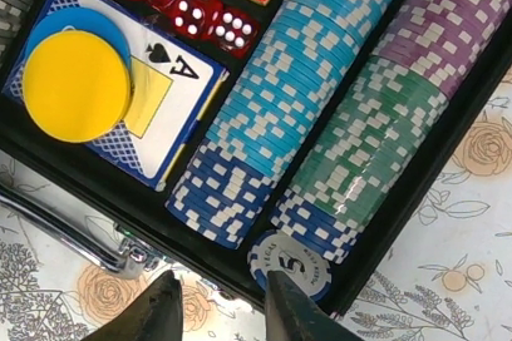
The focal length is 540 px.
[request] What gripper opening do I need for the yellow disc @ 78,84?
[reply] 5.0 centimeters
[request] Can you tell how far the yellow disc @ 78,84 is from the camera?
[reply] 24.5 centimeters
